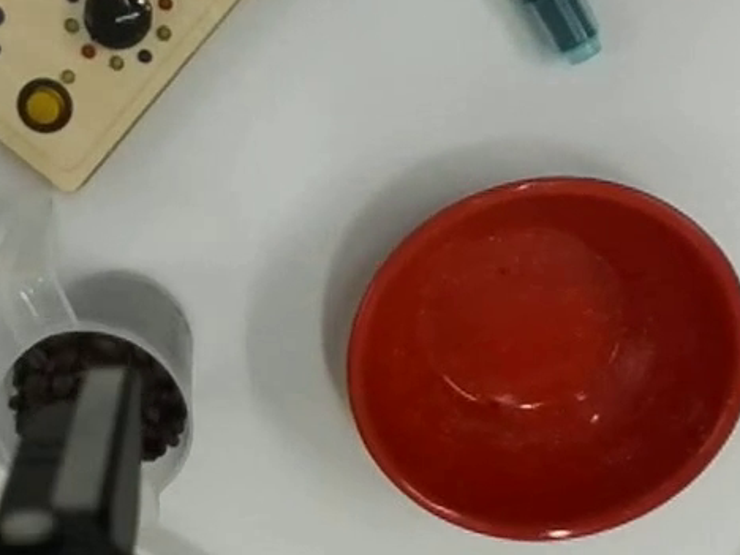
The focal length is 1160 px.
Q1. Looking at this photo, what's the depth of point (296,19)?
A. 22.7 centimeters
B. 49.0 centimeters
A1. B

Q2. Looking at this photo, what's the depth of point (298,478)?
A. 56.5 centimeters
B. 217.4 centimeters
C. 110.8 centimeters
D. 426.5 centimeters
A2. A

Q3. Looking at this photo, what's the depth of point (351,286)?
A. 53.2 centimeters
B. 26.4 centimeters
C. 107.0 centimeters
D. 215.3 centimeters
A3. A

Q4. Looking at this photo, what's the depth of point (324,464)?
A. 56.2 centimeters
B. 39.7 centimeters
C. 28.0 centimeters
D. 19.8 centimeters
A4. A

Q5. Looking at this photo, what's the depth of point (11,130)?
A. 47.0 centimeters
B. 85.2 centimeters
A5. A

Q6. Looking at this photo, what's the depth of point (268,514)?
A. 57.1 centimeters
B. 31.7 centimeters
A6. A

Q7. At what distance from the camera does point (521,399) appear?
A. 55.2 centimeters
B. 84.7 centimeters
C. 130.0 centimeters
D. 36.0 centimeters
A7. A

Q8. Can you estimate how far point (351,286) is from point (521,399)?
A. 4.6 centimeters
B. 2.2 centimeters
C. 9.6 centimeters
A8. C

